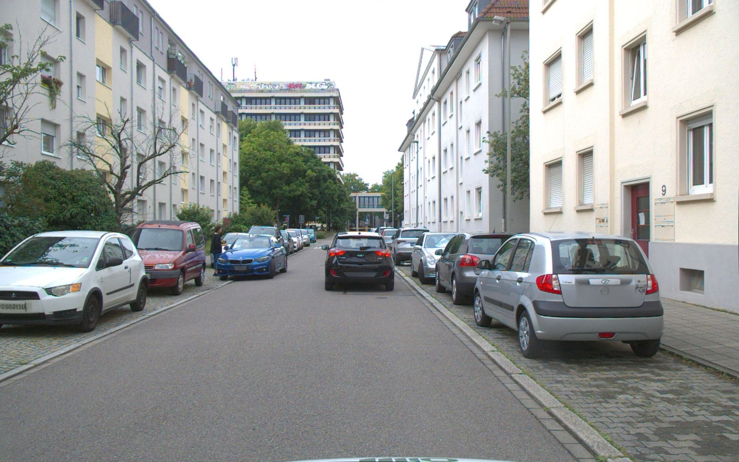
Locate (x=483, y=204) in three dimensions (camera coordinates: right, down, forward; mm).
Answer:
(5109, -1025, 29341)

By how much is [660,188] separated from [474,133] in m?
19.2

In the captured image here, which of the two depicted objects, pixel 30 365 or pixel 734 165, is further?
pixel 734 165

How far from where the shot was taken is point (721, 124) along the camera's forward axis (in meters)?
10.5

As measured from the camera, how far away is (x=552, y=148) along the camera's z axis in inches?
756

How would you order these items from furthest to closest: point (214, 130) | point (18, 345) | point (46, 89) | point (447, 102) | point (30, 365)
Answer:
point (214, 130), point (447, 102), point (46, 89), point (18, 345), point (30, 365)

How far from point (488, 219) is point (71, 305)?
70.4 ft

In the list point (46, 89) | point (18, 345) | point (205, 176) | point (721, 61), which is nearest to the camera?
point (18, 345)

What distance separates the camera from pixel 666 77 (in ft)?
40.5

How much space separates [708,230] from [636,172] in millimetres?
3190

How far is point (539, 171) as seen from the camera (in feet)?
67.4

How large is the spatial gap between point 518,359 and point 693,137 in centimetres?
689

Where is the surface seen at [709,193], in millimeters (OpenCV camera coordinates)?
(5755, -558, 10708)

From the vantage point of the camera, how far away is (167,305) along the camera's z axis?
44.6ft

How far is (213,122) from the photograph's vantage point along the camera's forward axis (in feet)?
196

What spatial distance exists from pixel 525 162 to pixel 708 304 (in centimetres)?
1514

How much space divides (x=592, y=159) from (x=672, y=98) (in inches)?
177

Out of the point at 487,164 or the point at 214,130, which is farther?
the point at 214,130

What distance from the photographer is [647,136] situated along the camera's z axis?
44.0 ft

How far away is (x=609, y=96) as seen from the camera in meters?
15.0

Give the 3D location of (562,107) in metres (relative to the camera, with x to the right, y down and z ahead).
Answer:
(5.52, -3.35, 18.34)

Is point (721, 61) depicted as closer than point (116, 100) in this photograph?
Yes

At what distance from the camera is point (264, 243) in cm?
2223
